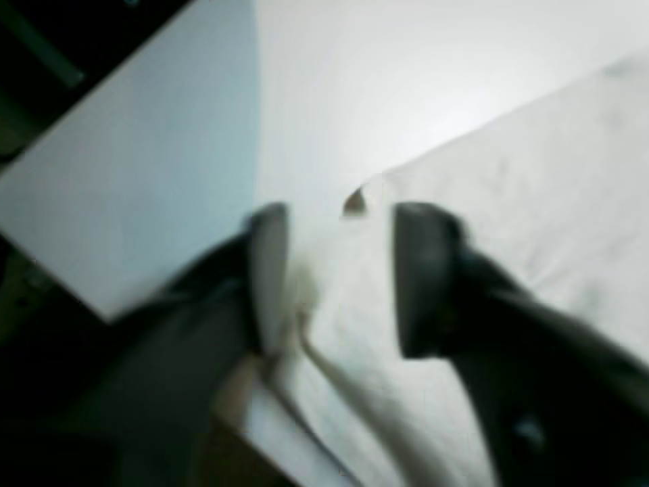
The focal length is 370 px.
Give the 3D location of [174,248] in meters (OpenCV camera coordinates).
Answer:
(-0.081, 0.003, 0.205)

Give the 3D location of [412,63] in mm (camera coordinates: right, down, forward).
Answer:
(52, -106, 214)

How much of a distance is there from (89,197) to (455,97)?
0.213 metres

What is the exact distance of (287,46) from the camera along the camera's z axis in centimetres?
21.2

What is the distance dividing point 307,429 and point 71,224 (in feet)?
0.554

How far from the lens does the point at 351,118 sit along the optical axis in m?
0.211

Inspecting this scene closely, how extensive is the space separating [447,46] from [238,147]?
0.137 m

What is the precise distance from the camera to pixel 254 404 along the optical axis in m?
0.205

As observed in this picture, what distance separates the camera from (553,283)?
0.211 meters

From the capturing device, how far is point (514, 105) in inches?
8.49

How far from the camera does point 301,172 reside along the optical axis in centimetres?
20.9

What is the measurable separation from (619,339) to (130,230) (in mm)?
293

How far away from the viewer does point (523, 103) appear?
216 mm

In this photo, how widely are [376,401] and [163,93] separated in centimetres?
20.9

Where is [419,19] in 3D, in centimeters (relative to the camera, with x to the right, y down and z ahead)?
(5.7, -13.3, 21.6)

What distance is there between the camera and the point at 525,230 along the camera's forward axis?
0.697 feet

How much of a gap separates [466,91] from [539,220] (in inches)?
3.48

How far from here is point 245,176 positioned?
0.207 metres
